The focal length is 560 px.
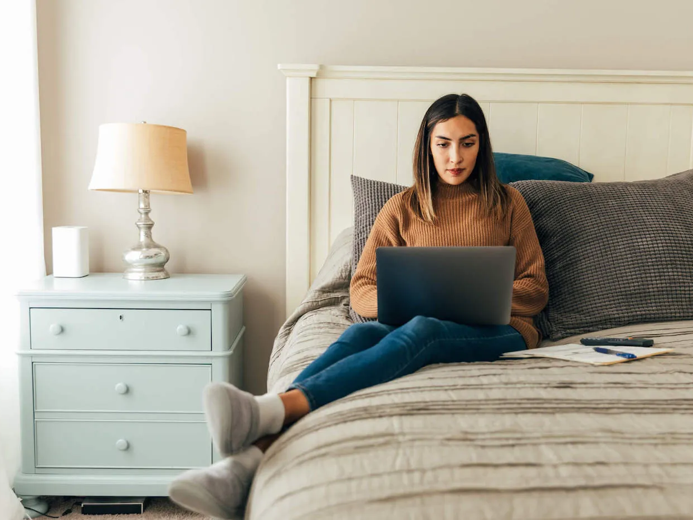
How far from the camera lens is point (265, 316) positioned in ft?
7.25

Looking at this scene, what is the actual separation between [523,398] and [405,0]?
1703 mm

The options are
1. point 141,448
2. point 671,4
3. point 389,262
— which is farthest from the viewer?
point 671,4

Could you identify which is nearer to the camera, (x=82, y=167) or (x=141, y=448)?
(x=141, y=448)

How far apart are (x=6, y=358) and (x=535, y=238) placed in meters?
1.73

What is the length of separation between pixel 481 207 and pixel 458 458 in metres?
0.93

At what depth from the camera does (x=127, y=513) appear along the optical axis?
1.79 meters

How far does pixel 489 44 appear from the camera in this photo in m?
2.11

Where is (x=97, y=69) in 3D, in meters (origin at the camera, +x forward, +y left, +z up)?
(2.11, 0.93, 0.71)

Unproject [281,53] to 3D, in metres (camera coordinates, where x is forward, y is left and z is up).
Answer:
(2.10, 0.24, 0.77)

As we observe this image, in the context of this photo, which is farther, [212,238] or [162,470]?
[212,238]

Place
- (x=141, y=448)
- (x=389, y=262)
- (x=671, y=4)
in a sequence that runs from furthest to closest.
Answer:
(x=671, y=4), (x=141, y=448), (x=389, y=262)

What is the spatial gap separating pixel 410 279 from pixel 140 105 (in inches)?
58.8

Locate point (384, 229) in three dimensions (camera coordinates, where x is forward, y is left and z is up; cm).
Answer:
(154, -10, 8)

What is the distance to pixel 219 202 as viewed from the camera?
2.16 m

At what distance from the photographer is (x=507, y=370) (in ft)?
3.27

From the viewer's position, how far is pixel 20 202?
6.43 feet

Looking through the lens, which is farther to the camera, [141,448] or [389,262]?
[141,448]

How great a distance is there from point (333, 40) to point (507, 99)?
26.6 inches

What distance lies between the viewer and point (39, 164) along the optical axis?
2.07 metres

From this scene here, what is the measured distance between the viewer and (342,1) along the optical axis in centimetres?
208

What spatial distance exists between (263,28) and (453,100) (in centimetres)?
91

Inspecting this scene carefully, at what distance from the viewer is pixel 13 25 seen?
192 cm
